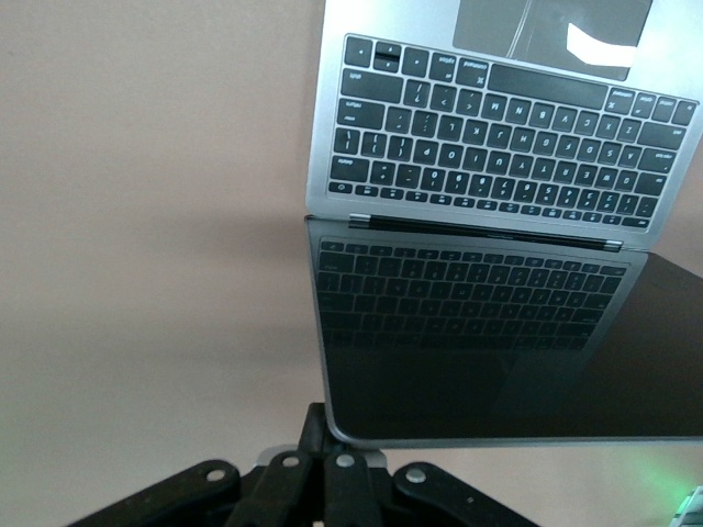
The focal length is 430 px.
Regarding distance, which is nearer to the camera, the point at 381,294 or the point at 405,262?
the point at 381,294

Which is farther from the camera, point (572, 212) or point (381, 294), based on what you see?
point (572, 212)

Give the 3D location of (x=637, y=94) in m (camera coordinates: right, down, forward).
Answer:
(0.208, -0.128, 0.310)

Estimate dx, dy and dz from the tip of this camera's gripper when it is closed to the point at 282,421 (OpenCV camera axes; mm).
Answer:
(-53, 72, 208)

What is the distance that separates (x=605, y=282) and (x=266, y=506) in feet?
0.87

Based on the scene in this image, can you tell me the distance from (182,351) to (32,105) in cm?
19.0

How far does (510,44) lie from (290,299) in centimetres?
23.6

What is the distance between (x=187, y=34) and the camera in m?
0.25

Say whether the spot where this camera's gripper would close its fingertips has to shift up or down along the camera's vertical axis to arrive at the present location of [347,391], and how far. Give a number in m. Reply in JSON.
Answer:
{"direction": "up", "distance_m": 0.020}

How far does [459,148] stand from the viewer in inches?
11.89

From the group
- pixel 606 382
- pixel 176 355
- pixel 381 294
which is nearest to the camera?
pixel 606 382

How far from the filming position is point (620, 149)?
32.4 cm

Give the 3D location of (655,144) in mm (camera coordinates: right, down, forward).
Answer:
(233, -96, 327)

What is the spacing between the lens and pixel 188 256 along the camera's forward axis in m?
0.30

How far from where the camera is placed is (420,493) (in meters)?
0.10

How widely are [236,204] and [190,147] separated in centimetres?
4.7

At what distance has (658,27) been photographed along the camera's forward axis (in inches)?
11.61

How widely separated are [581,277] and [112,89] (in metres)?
0.32

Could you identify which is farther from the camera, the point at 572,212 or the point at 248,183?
the point at 572,212

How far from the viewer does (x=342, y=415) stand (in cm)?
13.7

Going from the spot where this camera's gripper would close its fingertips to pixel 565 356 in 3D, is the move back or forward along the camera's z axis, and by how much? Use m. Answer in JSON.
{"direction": "forward", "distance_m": 0.023}

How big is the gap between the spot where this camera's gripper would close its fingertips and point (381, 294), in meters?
0.07

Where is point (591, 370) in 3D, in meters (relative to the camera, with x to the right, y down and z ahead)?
(0.101, 0.044, 0.181)

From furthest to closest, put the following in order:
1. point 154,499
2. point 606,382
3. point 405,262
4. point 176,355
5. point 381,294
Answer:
point 176,355 → point 405,262 → point 381,294 → point 606,382 → point 154,499

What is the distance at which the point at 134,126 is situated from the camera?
268 millimetres

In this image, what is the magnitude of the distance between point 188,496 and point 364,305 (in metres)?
0.12

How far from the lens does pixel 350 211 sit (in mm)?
307
